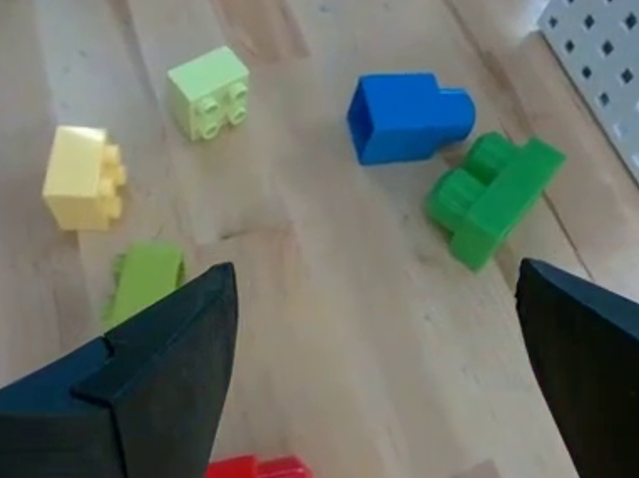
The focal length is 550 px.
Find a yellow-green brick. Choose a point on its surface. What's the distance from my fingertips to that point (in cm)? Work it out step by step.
Where the fingertips would meet: at (393, 293), depth ≈ 10.9 cm
Yellow-green brick: at (209, 79), depth ≈ 24.2 cm
Forward = object depth − fingertip depth = 24.2 − 10.9 = 13.3 cm
Right of the fingertips ≈ -6.8 cm
Down from the fingertips ≈ -7.2 cm
Total distance = √(forward² + right² + down²) = √(13.3² + (-6.8)² + (-7.2)²) = 16.6 cm
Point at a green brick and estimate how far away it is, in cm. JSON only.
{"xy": [484, 194], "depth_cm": 24.0}
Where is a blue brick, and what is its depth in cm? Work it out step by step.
Position in the image: (410, 117)
Edges: (348, 121), (474, 114)
Span in the image = √((474 − 348)² + (121 − 114)²) = 126 px
Real span ≈ 6.2 cm
Distance from the camera = focal length × real span ÷ span in the image = 550 × 6.2 ÷ 126 = 27.1 cm
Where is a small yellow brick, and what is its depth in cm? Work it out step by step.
Position in the image: (86, 171)
Edges: (80, 229), (88, 127)
Span in the image = √((88 − 80)² + (229 − 127)²) = 102 px
Real span ≈ 4.2 cm
Distance from the camera = focal length × real span ÷ span in the image = 550 × 4.2 ÷ 102 = 22.6 cm
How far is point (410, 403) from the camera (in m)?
0.223
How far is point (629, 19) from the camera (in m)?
0.281
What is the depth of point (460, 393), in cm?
22.9
